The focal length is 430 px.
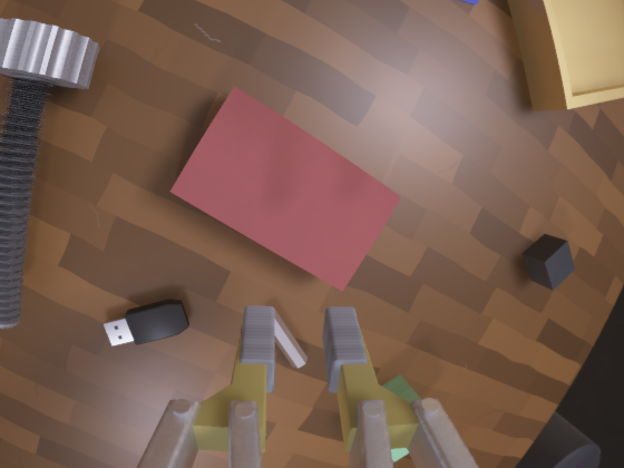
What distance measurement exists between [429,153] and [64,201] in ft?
0.575

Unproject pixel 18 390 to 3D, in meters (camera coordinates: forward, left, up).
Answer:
(0.178, 0.155, -0.085)

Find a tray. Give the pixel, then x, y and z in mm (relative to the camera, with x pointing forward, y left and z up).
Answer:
(592, 29), at (213, -185, 130)

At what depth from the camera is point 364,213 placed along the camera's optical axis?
0.175m

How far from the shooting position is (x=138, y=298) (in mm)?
184

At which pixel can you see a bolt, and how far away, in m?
[18,148], 0.132 m

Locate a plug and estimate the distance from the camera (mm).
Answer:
(148, 323), 180 mm

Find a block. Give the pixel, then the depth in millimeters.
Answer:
(285, 189), 165 millimeters

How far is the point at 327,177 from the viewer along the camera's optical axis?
0.552ft

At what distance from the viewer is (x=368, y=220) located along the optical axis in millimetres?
176

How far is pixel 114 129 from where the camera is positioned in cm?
16.7

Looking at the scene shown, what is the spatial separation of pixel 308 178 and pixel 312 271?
0.038m

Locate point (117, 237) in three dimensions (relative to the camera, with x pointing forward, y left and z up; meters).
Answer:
(0.177, 0.087, -0.002)

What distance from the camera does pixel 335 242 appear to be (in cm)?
17.5

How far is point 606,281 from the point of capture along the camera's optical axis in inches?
10.19

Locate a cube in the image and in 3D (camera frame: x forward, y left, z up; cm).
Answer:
(548,261), at (21.2, -13.2, -1.5)

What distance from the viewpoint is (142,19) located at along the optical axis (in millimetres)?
159

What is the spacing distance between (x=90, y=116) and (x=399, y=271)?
16.5 centimetres
